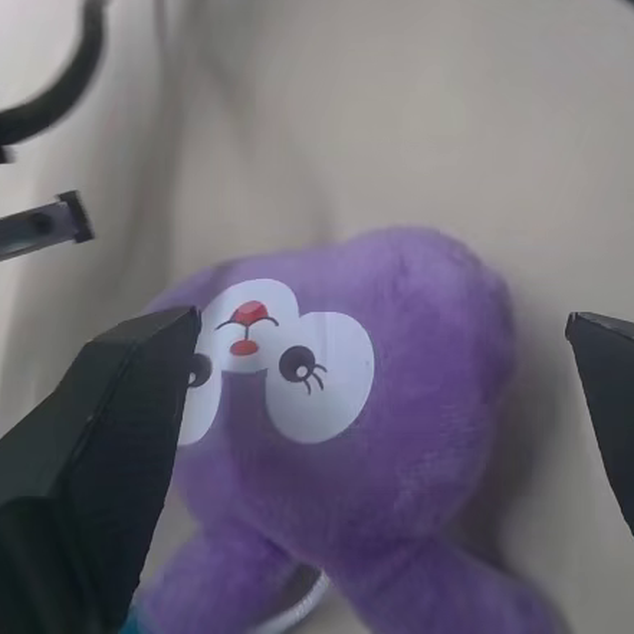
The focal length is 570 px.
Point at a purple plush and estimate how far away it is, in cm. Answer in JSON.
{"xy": [363, 433], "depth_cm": 11.1}
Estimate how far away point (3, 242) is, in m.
0.146
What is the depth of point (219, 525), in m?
0.125
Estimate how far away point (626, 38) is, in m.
0.171
